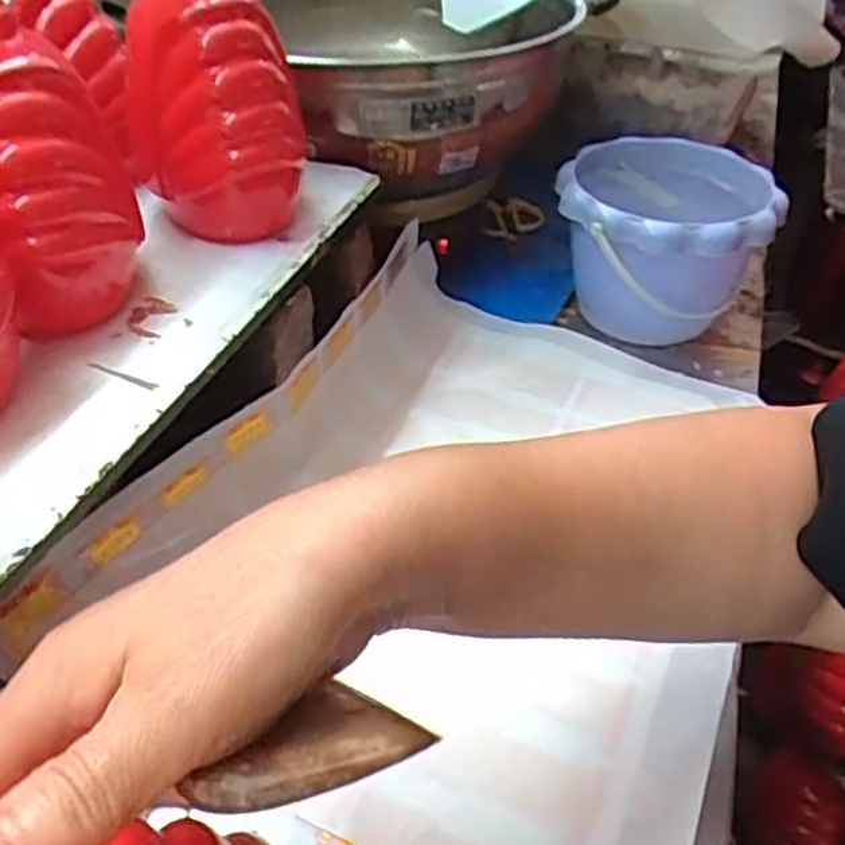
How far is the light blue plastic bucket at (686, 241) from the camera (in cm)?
63.9
